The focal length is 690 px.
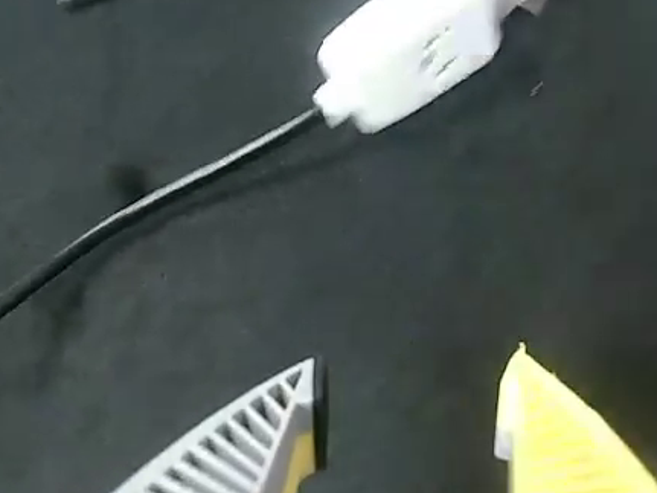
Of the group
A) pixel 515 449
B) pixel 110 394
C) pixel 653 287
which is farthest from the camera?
pixel 110 394

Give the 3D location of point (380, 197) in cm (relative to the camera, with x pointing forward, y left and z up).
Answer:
(20.1, -1.5, 1.4)

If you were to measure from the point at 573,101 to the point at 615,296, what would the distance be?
62mm

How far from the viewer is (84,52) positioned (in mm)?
258

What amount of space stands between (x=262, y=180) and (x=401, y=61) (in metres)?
0.055

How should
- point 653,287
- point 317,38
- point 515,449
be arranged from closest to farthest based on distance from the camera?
point 515,449 < point 653,287 < point 317,38

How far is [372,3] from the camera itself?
20.3cm

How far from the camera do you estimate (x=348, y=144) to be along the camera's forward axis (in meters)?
0.212

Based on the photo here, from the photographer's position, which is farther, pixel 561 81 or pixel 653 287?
pixel 561 81

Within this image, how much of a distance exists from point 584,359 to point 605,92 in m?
0.081

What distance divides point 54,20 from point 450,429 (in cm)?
21.3

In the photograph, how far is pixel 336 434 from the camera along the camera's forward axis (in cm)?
17.4

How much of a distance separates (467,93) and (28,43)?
0.552ft

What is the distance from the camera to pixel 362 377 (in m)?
0.179

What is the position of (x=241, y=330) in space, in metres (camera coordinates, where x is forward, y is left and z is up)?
(0.194, 0.024, -0.023)

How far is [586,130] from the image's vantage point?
0.195 metres

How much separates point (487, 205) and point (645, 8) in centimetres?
8.2

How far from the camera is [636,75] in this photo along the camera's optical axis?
0.654 feet

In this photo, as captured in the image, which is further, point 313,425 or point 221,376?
point 221,376

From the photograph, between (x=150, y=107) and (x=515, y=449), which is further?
(x=150, y=107)

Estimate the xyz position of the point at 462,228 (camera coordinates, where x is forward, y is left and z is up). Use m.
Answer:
(0.191, -0.037, 0.005)

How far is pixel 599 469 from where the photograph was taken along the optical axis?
0.091 metres

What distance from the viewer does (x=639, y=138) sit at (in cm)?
19.0
